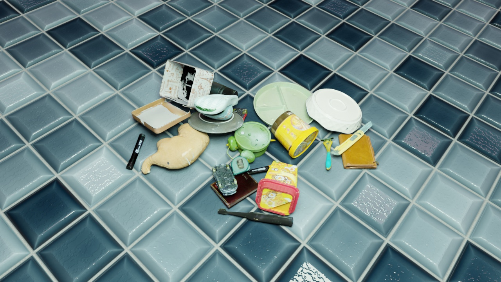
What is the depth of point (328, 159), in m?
1.144
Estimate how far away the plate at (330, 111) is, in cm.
124.3
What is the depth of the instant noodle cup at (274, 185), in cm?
103.2
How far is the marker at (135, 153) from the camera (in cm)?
112.6
